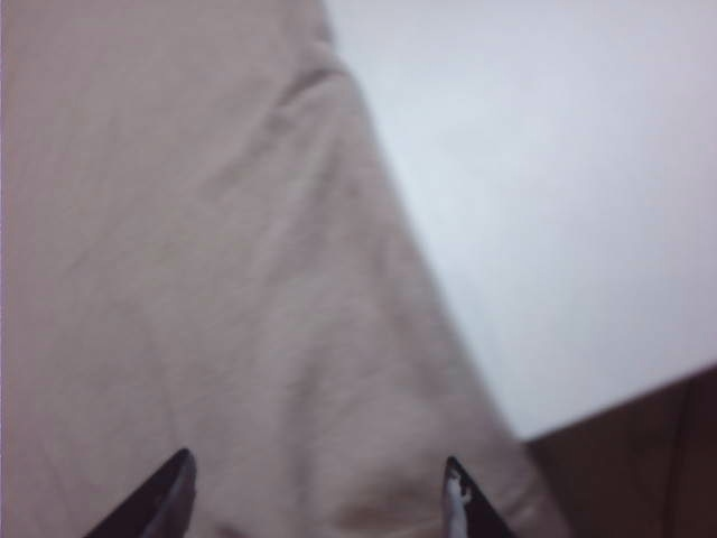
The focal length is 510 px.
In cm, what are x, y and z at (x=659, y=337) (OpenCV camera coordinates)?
(7.2, 1.7, 12.6)

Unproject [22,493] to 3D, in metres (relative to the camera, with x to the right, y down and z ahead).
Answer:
(-0.158, 0.104, 0.234)

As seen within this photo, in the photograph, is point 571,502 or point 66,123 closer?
point 571,502

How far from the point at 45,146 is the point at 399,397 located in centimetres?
25.6

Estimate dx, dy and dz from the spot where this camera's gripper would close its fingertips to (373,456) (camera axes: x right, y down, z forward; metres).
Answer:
(0.012, 0.020, 0.058)

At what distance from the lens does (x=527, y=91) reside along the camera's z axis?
0.158 meters

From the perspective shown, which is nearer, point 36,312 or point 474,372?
point 474,372

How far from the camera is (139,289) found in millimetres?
224

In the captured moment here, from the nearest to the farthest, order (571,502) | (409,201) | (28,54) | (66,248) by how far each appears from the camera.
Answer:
(571,502) → (409,201) → (66,248) → (28,54)

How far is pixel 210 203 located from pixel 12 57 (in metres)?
0.236

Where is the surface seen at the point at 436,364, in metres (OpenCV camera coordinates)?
(0.021, 0.029, 0.151)

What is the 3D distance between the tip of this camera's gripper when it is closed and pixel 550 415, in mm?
69

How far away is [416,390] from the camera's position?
152 millimetres

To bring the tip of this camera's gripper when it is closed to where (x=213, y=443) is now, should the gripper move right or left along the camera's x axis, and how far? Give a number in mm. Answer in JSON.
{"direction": "left", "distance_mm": 46}

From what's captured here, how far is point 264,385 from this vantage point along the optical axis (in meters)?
0.180

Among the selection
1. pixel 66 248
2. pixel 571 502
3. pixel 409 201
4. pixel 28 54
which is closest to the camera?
pixel 571 502

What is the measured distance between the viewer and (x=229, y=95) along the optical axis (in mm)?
224

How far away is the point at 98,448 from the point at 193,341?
0.066 metres

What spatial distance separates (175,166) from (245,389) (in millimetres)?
110

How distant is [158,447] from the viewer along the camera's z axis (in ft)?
0.650

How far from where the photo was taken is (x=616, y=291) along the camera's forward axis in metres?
0.133

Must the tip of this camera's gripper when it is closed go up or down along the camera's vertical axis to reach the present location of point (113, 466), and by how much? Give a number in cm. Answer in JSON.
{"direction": "down", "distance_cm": 4.4}

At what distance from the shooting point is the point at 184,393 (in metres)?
0.198

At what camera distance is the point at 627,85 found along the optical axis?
14.4cm

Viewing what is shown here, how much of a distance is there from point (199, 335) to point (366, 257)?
0.078m

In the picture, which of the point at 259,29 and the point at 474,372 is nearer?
the point at 474,372

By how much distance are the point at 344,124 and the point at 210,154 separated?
0.223 ft
